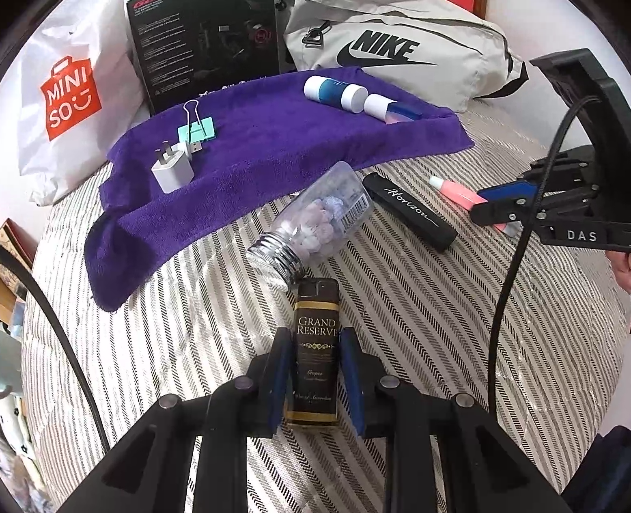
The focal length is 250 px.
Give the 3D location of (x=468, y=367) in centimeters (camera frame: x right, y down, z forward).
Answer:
(8.5, 6.0, 10.9)

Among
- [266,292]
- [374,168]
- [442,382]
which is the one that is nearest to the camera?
[442,382]

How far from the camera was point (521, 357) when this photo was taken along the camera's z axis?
107 mm

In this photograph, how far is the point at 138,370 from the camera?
111mm

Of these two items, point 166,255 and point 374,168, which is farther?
point 374,168

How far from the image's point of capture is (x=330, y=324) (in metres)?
0.117

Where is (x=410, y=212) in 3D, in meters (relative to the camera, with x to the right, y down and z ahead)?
(0.065, -0.031, 0.160)

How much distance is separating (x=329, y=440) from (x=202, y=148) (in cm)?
27.0

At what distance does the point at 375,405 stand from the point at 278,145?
0.220 metres

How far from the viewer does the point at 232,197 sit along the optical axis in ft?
0.515

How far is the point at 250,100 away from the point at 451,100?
0.297 metres

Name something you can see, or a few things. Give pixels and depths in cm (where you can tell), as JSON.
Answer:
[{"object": "teal binder clip", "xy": [197, 130], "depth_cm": 22.6}, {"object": "grey Nike bag", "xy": [400, 50]}, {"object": "white charger", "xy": [171, 175], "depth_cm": 17.2}, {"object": "silver cap", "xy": [277, 258], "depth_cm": 12.1}, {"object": "purple towel", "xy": [278, 151]}, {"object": "black box", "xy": [205, 43]}]

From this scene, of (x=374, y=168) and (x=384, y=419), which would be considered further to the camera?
(x=374, y=168)

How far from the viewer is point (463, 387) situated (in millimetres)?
104

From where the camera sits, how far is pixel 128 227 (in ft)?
0.421

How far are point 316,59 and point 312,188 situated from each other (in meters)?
0.328

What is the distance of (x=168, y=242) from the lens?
5.93 inches

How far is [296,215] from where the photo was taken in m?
0.129
